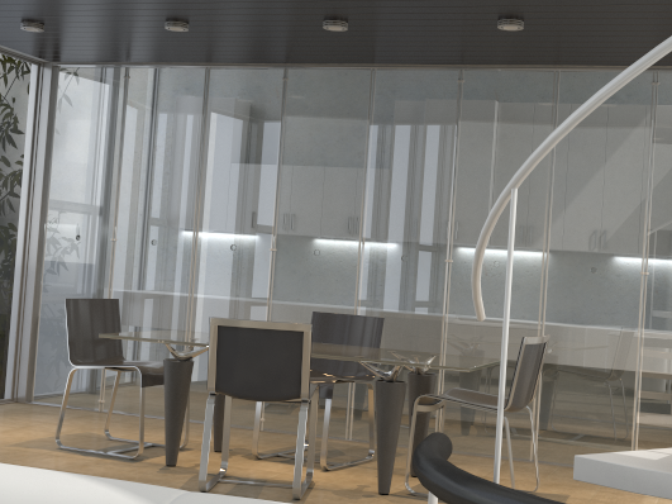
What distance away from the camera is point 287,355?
5.89 metres

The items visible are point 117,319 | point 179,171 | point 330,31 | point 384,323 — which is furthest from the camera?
point 179,171

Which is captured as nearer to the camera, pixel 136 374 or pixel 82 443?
pixel 82 443

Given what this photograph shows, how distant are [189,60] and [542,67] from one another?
8.62 feet

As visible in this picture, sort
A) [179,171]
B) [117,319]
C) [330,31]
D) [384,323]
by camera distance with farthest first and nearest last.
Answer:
[179,171], [384,323], [117,319], [330,31]

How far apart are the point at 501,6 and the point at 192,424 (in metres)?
3.99

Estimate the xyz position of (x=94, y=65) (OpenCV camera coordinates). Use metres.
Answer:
(-1.89, -1.47, 8.85)

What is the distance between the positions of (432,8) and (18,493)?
4329 millimetres

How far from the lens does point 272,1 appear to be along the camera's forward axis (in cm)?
633

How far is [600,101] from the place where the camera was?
276 cm

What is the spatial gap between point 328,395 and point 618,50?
279 centimetres

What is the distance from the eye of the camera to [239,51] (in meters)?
7.89

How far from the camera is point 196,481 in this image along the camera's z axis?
6.23 metres

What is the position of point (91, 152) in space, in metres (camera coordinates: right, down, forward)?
(-1.91, -0.78, 8.83)

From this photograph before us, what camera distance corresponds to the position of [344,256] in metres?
8.10

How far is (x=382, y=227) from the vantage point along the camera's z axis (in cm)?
801

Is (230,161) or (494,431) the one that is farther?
(230,161)

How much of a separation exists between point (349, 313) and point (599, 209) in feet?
6.29

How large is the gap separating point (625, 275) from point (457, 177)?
133 cm

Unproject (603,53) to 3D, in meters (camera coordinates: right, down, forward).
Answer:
(1.70, -1.26, 7.05)

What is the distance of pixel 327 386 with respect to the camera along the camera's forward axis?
6796 millimetres

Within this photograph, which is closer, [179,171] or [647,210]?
[647,210]

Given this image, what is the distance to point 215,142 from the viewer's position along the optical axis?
27.9 feet
